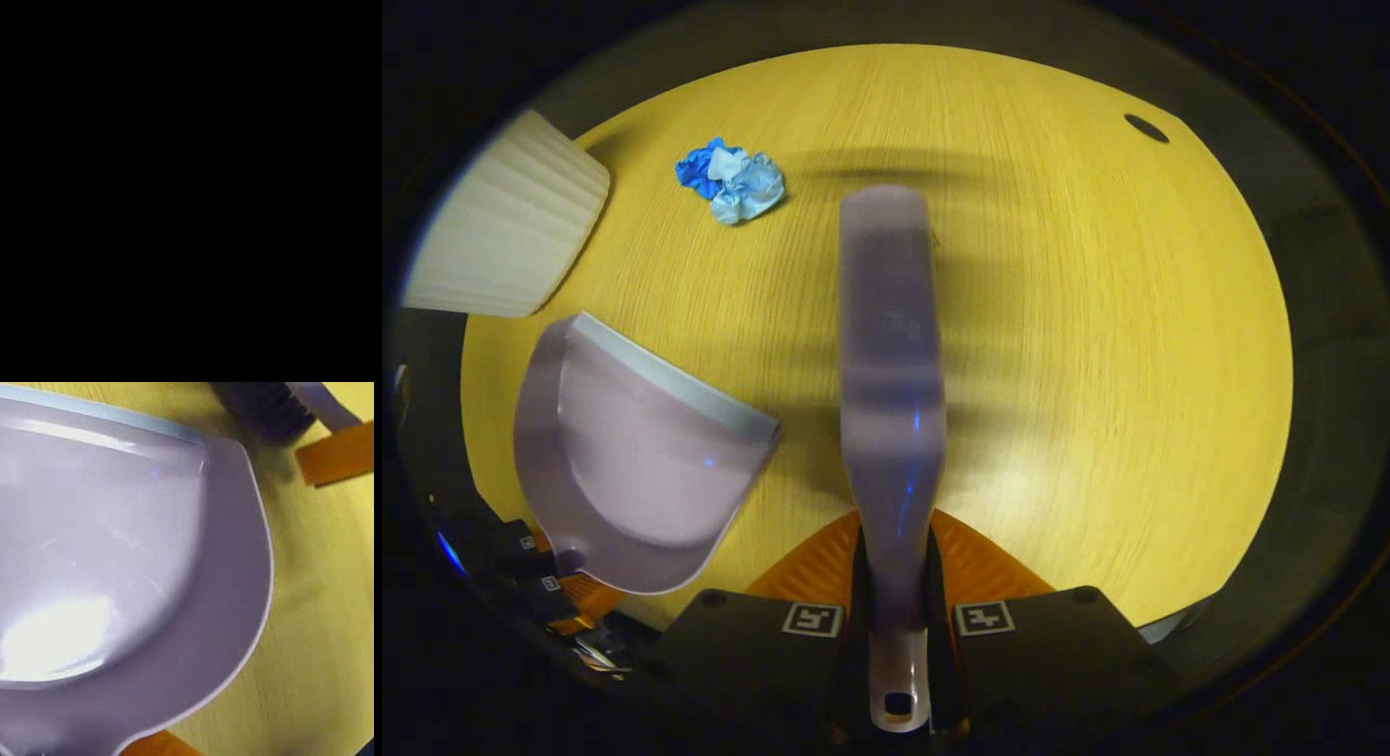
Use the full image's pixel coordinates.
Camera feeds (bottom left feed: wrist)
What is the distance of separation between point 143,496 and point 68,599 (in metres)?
0.06

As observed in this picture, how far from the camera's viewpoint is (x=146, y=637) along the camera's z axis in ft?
0.52

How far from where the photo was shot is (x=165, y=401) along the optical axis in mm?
212

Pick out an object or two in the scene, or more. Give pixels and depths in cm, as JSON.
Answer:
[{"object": "dustpan", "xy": [5, 533], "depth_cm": 13.7}]

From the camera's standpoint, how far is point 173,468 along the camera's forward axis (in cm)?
17.9

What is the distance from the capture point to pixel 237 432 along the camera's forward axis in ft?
0.79

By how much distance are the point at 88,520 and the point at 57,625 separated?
0.159ft

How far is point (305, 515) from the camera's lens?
0.27 metres

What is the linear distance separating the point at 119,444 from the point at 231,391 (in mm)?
122

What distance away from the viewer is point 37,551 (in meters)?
0.14

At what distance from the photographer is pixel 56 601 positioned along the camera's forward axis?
143 mm

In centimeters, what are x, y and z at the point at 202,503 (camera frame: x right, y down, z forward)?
(0.8, -3.4, 18.3)

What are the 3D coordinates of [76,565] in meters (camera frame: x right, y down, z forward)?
(-0.042, -0.002, 0.150)

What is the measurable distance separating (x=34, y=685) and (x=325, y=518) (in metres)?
0.23

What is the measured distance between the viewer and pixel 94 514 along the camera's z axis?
0.16 meters
